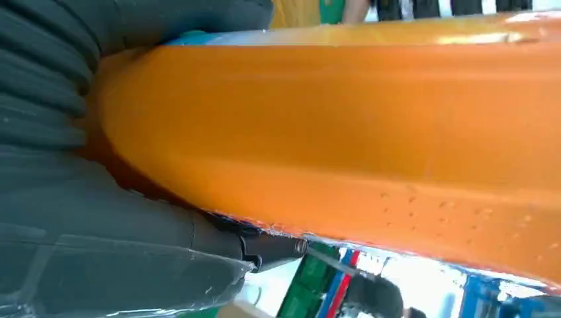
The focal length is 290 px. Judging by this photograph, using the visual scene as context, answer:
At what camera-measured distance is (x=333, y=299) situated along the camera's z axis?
1601 millimetres

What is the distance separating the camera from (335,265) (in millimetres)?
1622

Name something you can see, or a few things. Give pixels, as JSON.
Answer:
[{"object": "orange bottle", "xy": [344, 146]}]

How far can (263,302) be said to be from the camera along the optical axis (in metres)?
0.80
